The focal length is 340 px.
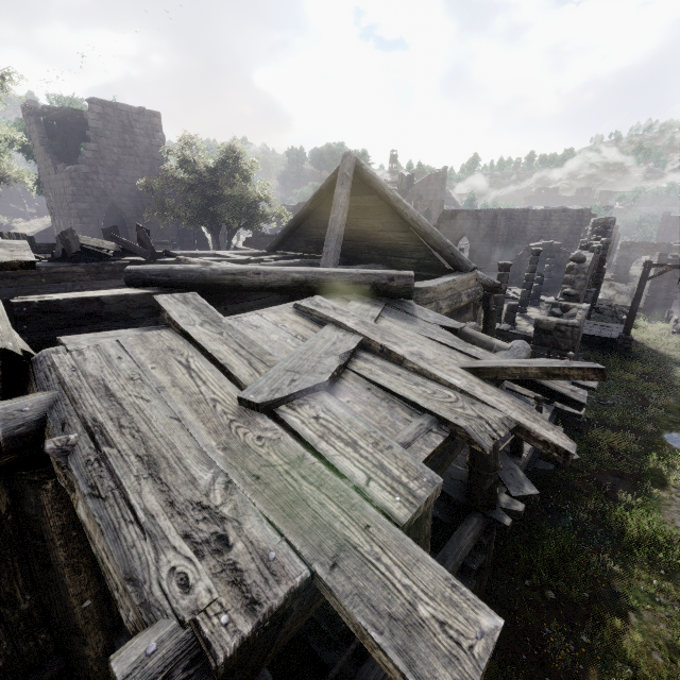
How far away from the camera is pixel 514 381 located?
376 cm

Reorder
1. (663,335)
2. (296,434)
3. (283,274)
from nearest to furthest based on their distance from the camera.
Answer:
1. (296,434)
2. (283,274)
3. (663,335)

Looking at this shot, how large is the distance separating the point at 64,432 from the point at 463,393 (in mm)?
3014

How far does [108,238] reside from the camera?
10.6 meters

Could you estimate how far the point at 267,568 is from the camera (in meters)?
1.56

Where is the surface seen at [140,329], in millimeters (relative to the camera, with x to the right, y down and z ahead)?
(-2005, -102, 3422)

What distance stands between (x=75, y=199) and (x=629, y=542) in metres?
28.5

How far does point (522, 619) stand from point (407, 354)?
575 cm

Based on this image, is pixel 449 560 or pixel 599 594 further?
pixel 599 594

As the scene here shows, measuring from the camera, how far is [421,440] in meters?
2.54

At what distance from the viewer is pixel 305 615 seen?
6.63 ft

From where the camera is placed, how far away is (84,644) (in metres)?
3.26

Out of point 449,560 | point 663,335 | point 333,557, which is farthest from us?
point 663,335

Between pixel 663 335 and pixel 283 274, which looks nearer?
pixel 283 274

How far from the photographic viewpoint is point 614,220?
2144 cm

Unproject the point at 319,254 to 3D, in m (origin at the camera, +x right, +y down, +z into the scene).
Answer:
(-0.77, -3.16, 12.56)

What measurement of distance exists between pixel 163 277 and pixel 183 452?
4.46 metres

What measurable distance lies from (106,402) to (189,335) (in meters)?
1.01

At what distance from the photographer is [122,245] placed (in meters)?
8.91

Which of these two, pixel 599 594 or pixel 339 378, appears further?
pixel 599 594

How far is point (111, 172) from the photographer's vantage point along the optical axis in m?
21.4

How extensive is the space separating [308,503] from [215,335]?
1.96 metres

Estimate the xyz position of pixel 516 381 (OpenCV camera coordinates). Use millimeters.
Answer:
(1950, 463, 3748)
